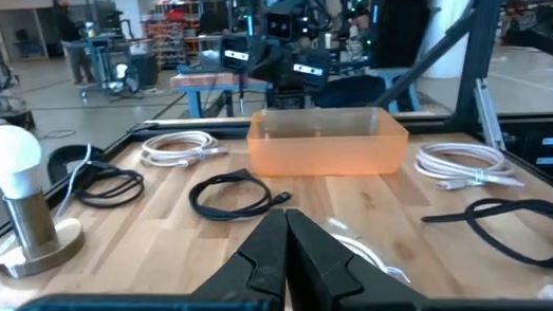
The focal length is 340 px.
side offset the orange plastic bin at pixel x=334, y=142:
110 mm right
the orange plastic bin at pixel x=334, y=142 observed depth:
517 mm
